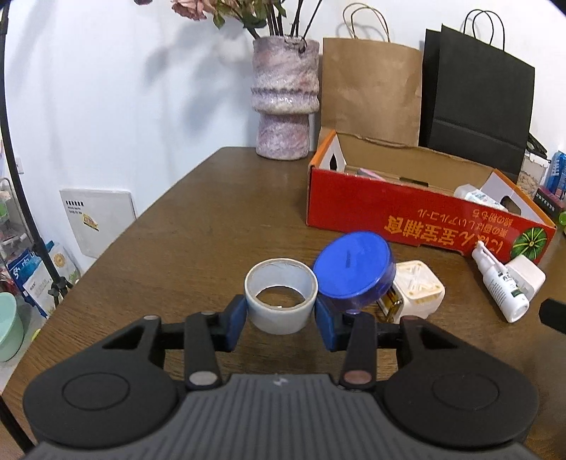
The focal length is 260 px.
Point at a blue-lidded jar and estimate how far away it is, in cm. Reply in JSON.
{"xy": [354, 270], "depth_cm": 18.2}
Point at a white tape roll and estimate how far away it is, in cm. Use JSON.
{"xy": [292, 274], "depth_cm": 16.3}
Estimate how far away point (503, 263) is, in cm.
23.5
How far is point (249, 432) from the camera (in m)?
0.04
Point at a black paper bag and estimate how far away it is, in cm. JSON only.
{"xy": [476, 109], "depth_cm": 35.4}
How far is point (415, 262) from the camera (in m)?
0.19
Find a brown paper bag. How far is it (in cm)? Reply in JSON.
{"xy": [370, 98], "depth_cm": 43.1}
